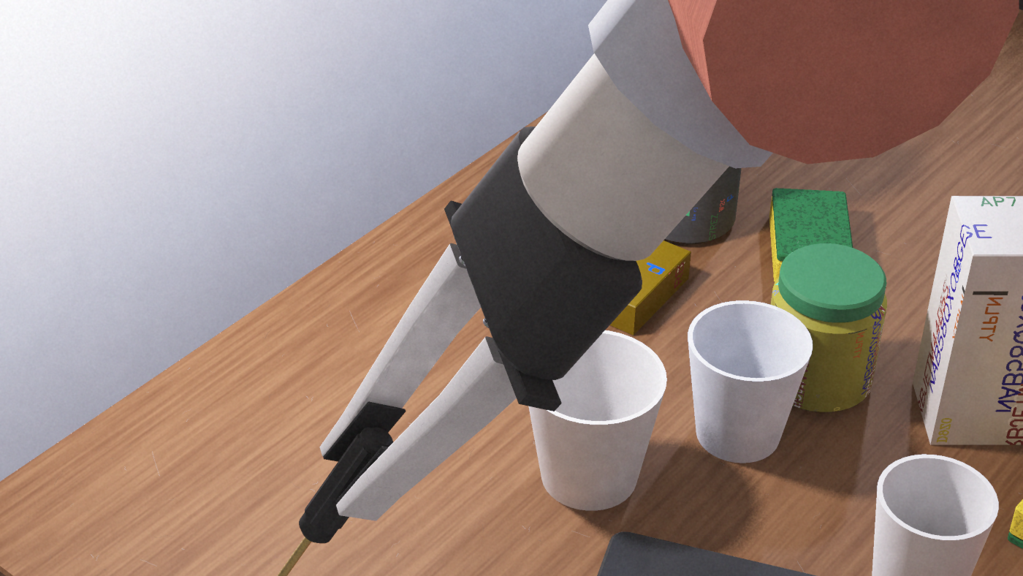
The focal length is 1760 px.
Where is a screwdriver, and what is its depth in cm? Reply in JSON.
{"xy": [324, 502], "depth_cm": 75.7}
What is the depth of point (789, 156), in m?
0.589
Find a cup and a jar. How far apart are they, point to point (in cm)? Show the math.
Cup: pixel (748, 351), depth ≈ 117.9 cm
Jar: pixel (834, 321), depth ≈ 114.8 cm
Difference across the image ≈ 5.6 cm
Depth difference = 117.9 - 114.8 = 3.1 cm
Distance = sqrt(difference across the image^2 + depth difference^2) = sqrt(5.6^2 + 3.1^2) = 6.4 cm
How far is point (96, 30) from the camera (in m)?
1.238
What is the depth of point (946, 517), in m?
1.041
